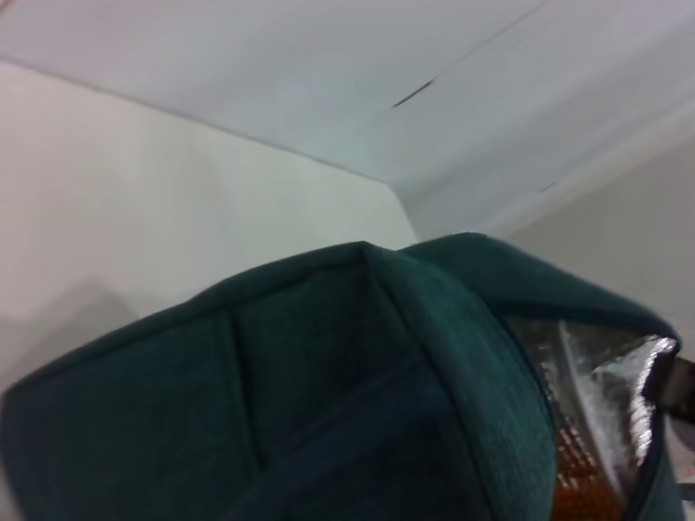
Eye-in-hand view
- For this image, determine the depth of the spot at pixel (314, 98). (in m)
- The spot at pixel (314, 98) sits about 0.547 meters away.
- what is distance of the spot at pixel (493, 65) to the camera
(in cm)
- Its depth is about 62.7 centimeters.
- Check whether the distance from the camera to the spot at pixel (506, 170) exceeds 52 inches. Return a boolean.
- false
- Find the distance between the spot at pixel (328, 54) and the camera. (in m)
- Around 0.491 meters.
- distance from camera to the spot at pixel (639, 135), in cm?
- 111.5 centimeters from the camera.
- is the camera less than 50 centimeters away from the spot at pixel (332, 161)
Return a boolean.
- false
